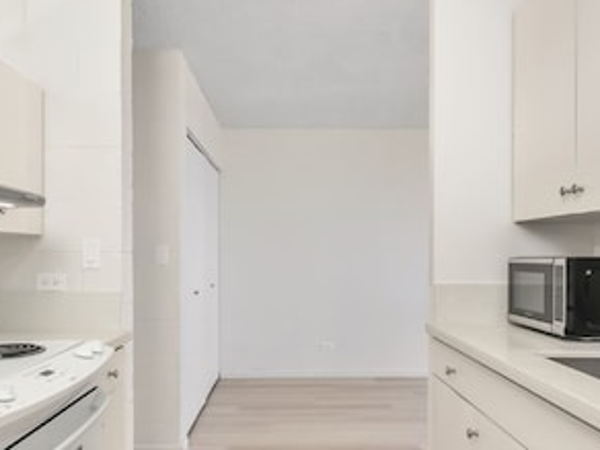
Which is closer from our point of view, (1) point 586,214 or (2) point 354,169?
(1) point 586,214

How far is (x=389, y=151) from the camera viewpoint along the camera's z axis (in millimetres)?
5692

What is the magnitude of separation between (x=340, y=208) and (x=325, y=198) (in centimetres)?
17

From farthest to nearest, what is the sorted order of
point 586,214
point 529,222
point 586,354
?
point 529,222 > point 586,214 > point 586,354

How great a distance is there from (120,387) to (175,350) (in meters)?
1.35

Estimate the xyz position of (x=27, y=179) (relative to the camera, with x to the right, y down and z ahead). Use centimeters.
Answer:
(-101, -16, 217)

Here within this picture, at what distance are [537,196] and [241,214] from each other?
3.80 meters

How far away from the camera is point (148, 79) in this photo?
3.57 m

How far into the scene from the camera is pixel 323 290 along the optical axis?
5598 millimetres

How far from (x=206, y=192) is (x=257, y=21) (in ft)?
4.96

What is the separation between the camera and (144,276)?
3588 millimetres

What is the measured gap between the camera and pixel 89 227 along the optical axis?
2297mm

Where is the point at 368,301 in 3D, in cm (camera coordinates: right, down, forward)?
(67, 75, 560)

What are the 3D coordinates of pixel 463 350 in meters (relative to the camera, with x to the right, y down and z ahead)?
(0.51, 0.39, 1.79)

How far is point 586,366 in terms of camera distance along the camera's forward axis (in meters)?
1.58

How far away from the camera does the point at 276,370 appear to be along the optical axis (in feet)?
18.1

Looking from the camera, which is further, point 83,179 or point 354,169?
point 354,169

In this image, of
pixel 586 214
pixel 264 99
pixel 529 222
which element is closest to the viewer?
pixel 586 214

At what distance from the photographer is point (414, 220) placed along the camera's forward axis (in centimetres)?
566

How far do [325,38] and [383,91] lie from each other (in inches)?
41.5

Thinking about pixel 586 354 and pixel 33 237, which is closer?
pixel 586 354

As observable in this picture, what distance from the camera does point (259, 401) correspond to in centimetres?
463

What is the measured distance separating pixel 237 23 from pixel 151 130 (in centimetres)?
85
